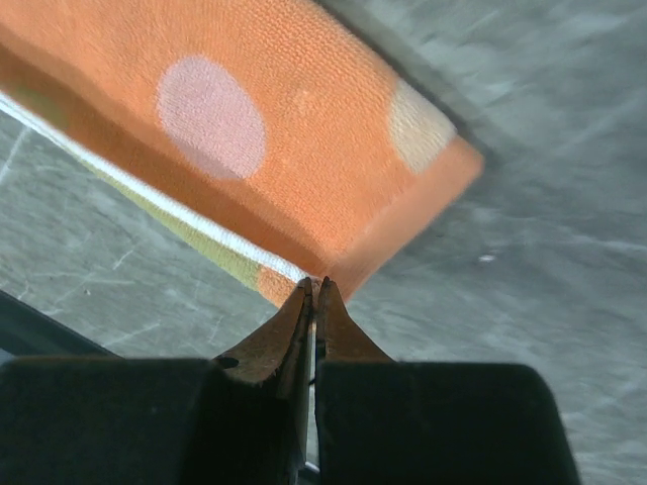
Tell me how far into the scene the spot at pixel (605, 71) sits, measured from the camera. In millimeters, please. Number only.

110

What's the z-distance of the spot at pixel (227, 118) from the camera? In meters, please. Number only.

0.148

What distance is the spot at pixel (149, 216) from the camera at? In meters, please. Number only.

0.204

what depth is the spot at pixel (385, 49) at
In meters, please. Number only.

0.122

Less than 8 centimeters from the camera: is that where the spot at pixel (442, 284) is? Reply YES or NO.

NO

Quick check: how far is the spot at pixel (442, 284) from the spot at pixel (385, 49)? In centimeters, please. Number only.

10.1

